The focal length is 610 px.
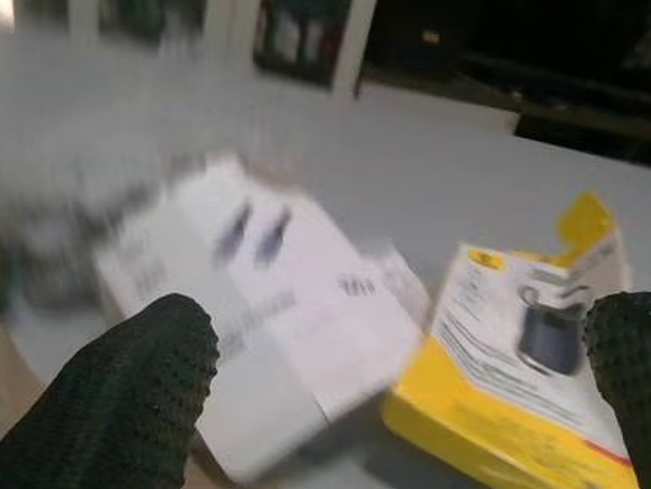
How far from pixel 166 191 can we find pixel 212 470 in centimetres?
11.3

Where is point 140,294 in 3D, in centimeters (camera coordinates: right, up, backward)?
(-7.0, -1.9, -23.2)

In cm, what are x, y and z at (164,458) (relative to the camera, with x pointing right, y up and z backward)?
(-2.1, -2.8, -7.9)

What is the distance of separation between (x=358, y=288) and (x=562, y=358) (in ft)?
0.352

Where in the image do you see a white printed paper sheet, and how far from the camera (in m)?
(261, 306), 0.227 m

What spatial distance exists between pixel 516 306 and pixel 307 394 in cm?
14.5

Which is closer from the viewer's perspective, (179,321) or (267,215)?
(179,321)

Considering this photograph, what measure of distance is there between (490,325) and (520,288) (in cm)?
5.2

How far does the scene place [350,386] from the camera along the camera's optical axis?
0.212 metres

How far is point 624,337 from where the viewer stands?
0.090 m

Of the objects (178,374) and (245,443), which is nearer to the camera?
(178,374)

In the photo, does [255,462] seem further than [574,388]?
No

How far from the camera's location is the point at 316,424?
0.204 meters

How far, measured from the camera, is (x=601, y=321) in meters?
0.098

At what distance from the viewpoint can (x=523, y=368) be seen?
0.842 feet

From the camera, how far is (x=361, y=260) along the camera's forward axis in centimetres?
26.4

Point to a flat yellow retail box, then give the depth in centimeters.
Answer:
(537, 363), 26.5 centimeters

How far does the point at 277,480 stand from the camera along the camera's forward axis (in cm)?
21.6

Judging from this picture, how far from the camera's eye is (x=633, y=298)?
0.094 metres
